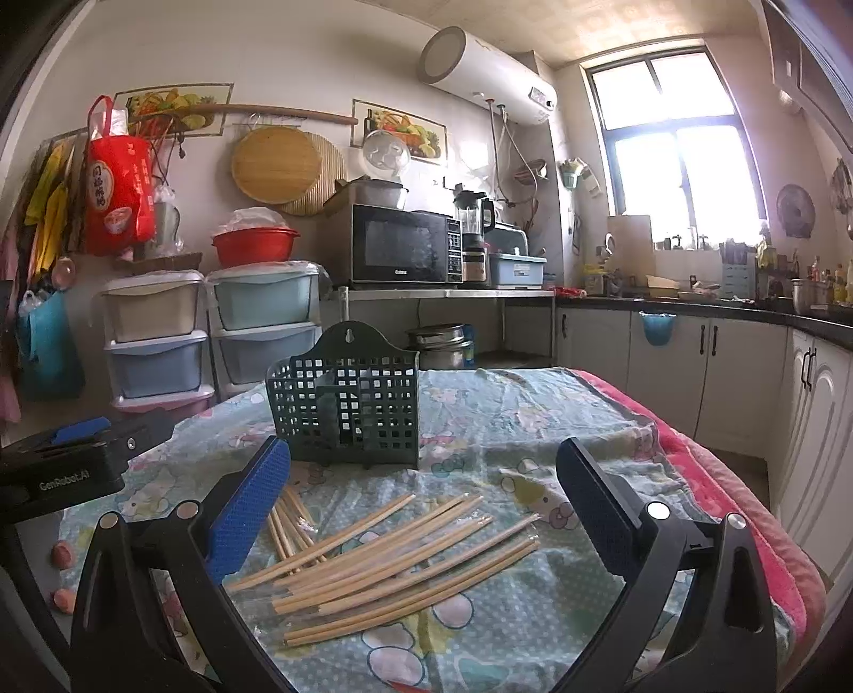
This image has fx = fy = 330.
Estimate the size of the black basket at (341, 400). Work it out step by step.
Physical span ≈ 17.2 cm
Opposite edges: (340, 461), (345, 321)
Span in the image = sqrt((345 - 340)^2 + (461 - 321)^2) = 140 px
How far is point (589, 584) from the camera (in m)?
0.156
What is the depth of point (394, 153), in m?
1.315
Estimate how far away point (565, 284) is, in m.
1.869
